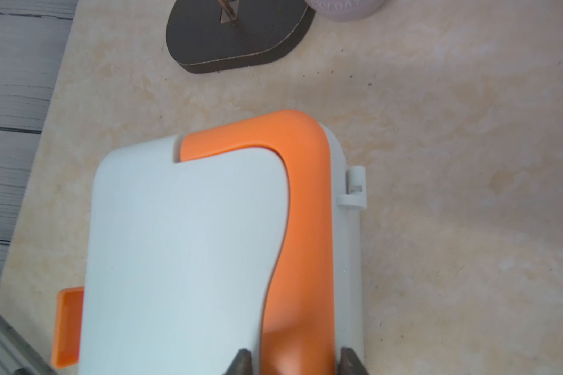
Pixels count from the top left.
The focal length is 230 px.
From the hand's current position, the orange handle at x=71, y=297 is to the left.
Projected onto the approach axis, the distance from the fingertips to the orange handle at x=71, y=297 comes to 0.048 m.
